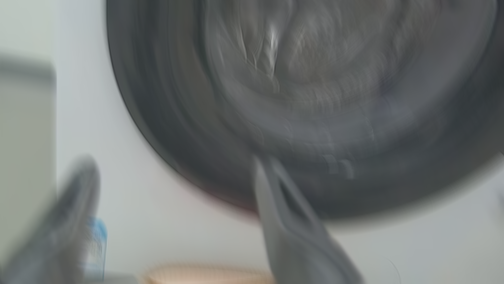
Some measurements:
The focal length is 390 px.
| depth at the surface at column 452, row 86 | 19.4 inches |
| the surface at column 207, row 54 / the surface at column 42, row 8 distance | 33.4 inches |
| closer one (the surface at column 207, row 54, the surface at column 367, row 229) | the surface at column 207, row 54 |
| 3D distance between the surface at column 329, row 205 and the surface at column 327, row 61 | 6.8 inches |
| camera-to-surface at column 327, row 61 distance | 19.3 inches |
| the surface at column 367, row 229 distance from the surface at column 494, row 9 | 11.7 inches |
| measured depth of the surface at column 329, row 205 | 19.7 inches |
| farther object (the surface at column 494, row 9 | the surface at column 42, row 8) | the surface at column 42, row 8 |
